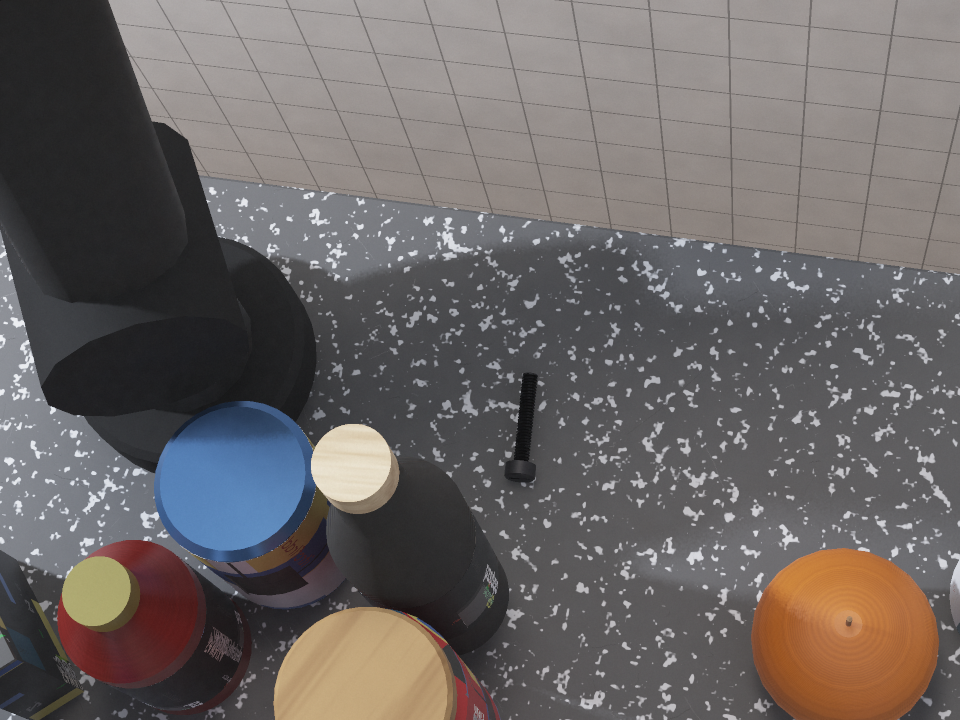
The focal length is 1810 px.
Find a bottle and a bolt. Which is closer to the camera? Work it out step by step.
Bottle: pixel (408, 537), depth ≈ 71.2 cm
Bolt: pixel (520, 461), depth ≈ 88.0 cm
Compare the depths: 71.2 < 88.0
Answer: bottle
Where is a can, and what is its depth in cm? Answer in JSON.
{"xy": [248, 503], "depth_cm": 79.2}
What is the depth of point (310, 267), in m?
0.947
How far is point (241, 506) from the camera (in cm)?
79.1
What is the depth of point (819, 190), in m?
1.159
